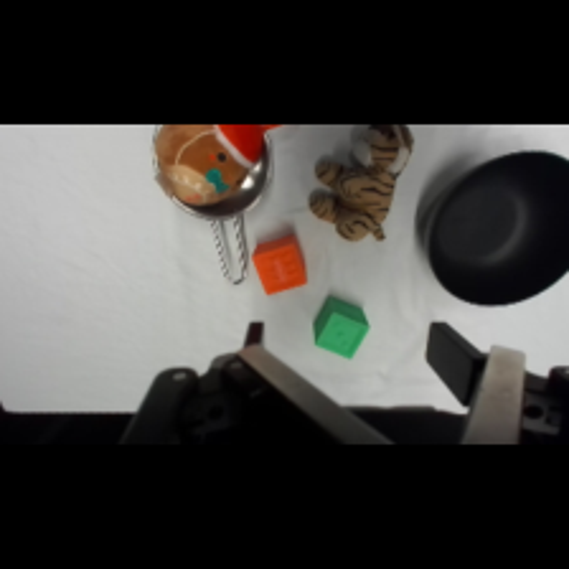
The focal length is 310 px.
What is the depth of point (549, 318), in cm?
44.4
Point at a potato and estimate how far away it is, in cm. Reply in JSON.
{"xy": [194, 179], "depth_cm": 31.7}
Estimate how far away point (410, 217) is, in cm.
40.0
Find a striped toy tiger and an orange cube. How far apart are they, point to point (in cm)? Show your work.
Striped toy tiger: pixel (359, 191), depth: about 32.7 cm
Orange cube: pixel (280, 267), depth: about 38.1 cm
Difference across the image: about 11.5 cm
Depth difference = 38.1 - 32.7 = 5.4 cm
Total distance = sqrt(difference across the image^2 + depth difference^2) = sqrt(11.5^2 + 5.4^2) = 12.7 cm
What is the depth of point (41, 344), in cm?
49.7
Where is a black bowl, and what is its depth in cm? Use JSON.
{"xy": [499, 229], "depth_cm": 39.7}
